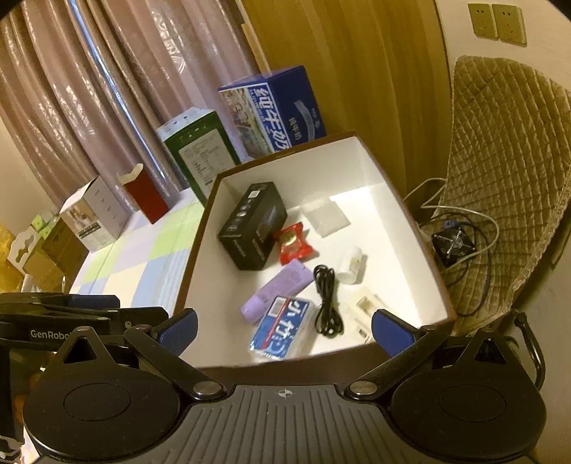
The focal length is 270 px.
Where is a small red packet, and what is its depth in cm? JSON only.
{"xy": [294, 247], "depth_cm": 38.8}
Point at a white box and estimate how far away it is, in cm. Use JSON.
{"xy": [401, 273], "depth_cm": 31.9}
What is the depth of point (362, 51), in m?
0.51
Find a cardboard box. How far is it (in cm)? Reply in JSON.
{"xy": [92, 211], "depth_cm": 61.5}
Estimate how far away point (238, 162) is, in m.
0.57
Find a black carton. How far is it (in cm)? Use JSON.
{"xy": [246, 236], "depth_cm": 36.9}
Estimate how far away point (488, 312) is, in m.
0.51
